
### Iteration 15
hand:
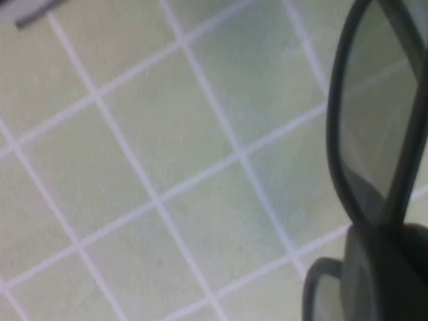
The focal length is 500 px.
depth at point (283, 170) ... 0.216 meters.
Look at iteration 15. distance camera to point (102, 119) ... 0.214 meters.
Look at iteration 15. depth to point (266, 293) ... 0.230 meters.

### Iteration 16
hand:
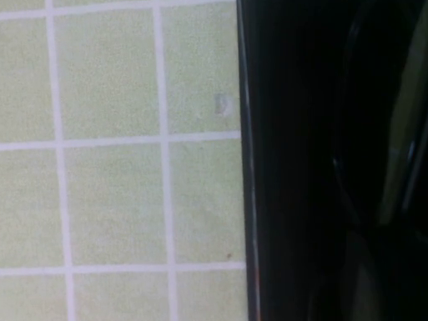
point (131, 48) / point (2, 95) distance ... 0.050 meters.
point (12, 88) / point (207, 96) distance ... 0.070 meters.

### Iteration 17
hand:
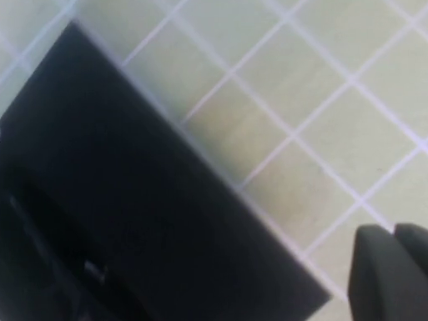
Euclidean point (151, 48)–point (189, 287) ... 0.142 meters.
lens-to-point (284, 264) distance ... 0.265 meters.

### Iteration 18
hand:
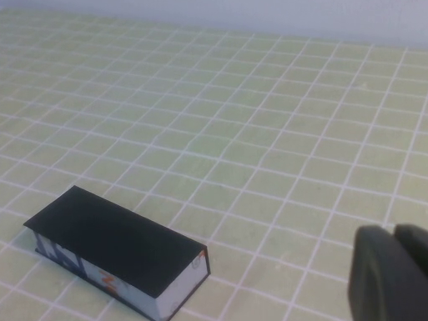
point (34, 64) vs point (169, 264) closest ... Point (169, 264).
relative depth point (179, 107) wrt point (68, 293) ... 0.247 meters.
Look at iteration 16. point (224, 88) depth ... 0.172 meters.
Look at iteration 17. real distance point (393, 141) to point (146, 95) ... 0.142 meters.
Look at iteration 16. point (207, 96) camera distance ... 0.173 meters.
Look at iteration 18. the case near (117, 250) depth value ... 0.418 meters.
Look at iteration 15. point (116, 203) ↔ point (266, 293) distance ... 0.079 meters.
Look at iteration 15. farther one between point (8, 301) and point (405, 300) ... Point (8, 301).
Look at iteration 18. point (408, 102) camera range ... 0.643 meters.
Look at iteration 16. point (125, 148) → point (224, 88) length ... 0.040 meters.
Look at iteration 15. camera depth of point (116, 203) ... 0.222 meters.
